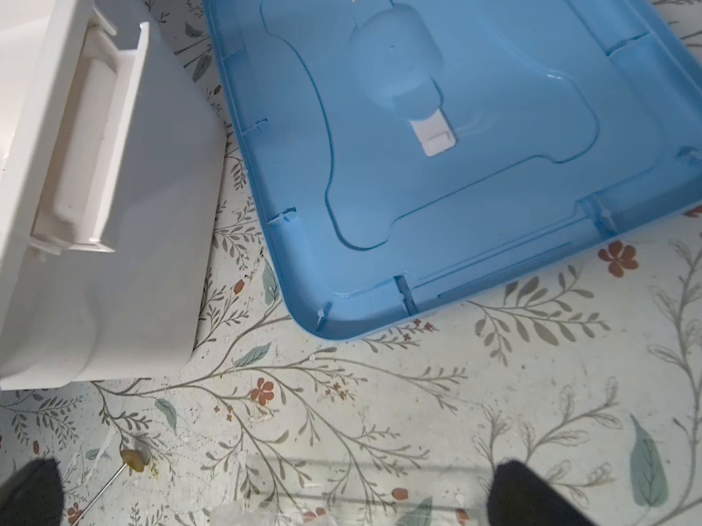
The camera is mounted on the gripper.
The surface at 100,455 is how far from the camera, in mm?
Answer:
about 299 mm
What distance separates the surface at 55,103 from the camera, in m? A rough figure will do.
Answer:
about 0.15 m
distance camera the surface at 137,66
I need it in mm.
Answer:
about 169 mm
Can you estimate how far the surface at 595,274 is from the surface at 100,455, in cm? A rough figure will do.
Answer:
about 33 cm
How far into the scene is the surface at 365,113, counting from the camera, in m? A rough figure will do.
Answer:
about 0.30 m
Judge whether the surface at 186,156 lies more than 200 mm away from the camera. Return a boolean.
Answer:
true
